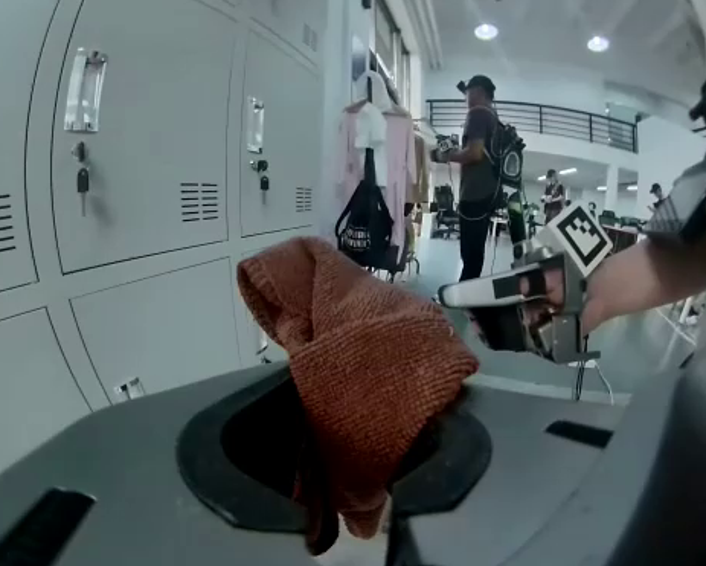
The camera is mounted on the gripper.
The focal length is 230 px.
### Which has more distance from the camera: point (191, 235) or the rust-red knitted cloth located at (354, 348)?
point (191, 235)

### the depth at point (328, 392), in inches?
3 inches

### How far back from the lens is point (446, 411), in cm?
8 centimeters

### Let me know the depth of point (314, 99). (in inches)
18 inches

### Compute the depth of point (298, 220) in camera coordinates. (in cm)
52 centimeters

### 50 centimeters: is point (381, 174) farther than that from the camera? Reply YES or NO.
YES

